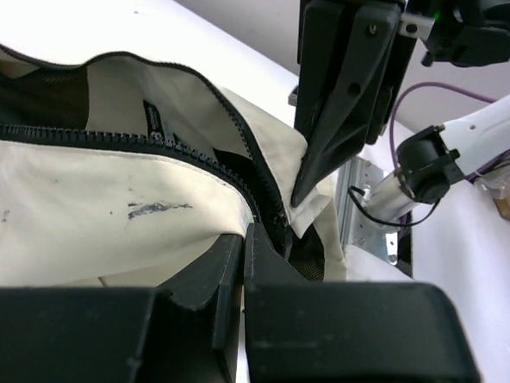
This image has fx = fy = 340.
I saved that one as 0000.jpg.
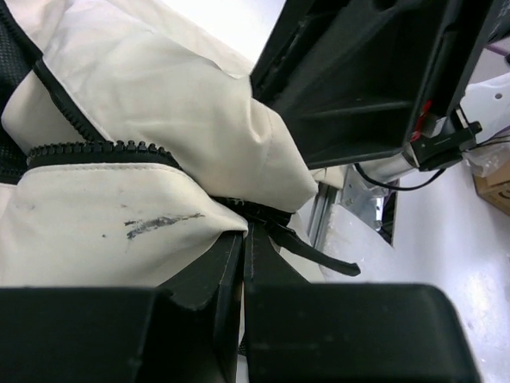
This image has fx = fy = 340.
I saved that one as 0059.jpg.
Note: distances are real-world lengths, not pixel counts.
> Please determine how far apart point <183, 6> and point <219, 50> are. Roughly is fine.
7cm
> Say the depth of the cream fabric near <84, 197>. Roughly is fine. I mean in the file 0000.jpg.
13cm
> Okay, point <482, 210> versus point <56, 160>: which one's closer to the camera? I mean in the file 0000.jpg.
Point <56, 160>
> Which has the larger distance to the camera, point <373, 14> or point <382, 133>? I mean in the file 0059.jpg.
Point <382, 133>
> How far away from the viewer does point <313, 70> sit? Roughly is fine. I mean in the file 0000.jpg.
21cm
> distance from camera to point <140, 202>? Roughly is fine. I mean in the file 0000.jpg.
13cm
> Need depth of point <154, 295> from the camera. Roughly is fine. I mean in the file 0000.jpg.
3cm
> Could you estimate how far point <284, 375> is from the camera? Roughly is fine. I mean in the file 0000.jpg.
3cm
